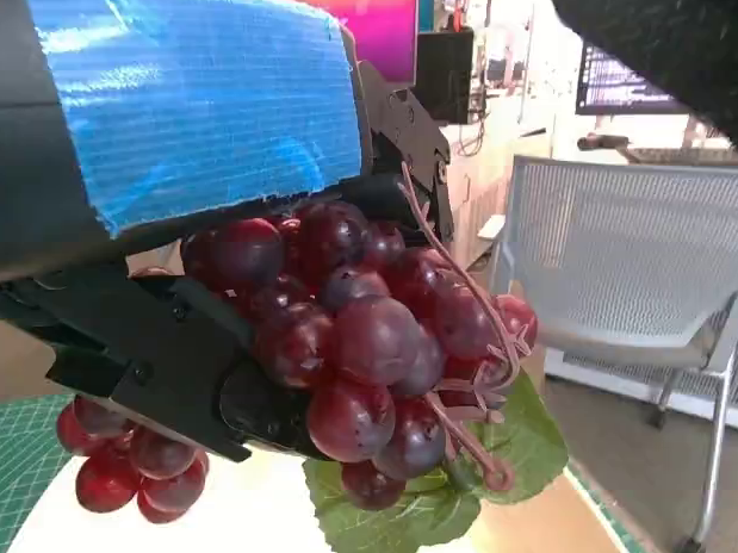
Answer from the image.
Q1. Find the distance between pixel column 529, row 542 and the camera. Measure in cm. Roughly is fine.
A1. 23 centimeters

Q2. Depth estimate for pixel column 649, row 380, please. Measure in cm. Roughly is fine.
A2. 174 centimeters

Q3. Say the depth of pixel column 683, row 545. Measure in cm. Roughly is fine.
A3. 124 centimeters

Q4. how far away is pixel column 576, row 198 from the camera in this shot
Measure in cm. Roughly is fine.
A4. 98 centimeters

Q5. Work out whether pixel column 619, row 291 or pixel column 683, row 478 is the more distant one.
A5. pixel column 683, row 478

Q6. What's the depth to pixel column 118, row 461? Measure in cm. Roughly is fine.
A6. 11 centimeters

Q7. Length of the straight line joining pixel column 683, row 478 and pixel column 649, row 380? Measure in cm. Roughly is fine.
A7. 38 centimeters

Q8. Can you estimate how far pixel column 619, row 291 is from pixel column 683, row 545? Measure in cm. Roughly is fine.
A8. 78 centimeters

